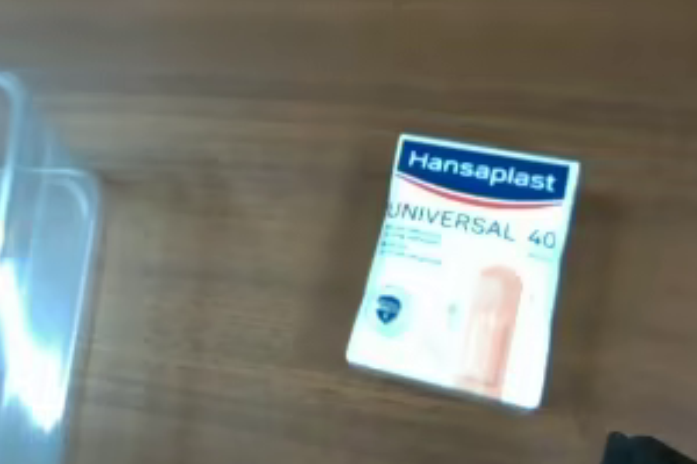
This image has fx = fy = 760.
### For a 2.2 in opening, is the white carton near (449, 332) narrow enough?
nope

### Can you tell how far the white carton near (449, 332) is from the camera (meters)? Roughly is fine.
0.31 m

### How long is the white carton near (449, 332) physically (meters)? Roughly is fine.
0.11 m

